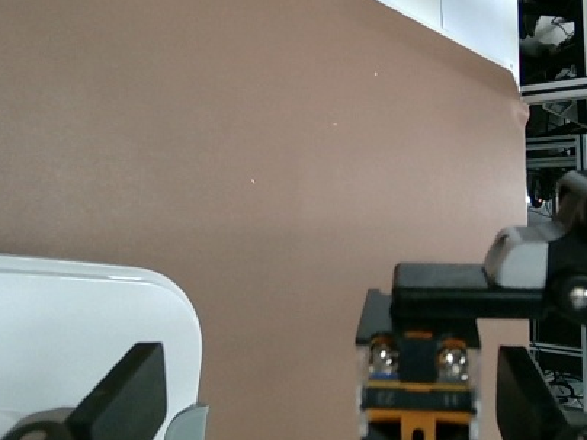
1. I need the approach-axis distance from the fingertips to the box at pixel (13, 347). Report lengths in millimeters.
116 mm forward.
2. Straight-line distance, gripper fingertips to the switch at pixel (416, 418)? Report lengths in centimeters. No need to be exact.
I'd put it at 3 cm.
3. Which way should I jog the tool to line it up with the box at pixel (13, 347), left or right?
I'd say left.
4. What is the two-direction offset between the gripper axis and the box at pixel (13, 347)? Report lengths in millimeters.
Move 169 mm left and 42 mm down.
